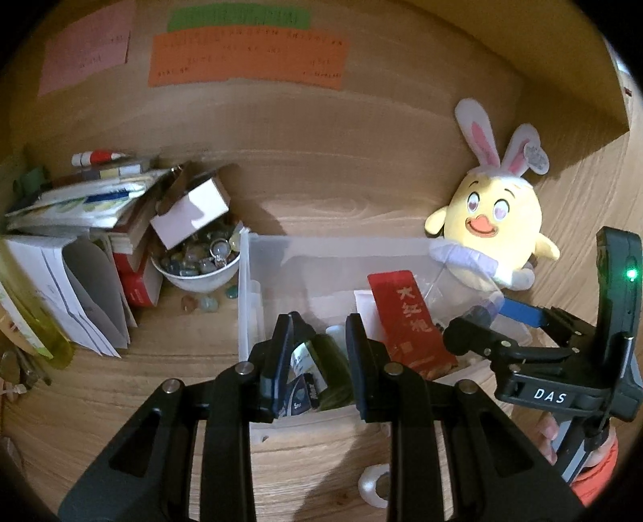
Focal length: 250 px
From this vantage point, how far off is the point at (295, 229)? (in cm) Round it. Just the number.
33
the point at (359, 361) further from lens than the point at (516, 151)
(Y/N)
N
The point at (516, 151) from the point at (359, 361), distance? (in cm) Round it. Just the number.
39
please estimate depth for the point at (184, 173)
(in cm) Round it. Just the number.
19
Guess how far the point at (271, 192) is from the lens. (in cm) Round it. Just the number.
29
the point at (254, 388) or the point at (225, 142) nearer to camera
point at (254, 388)
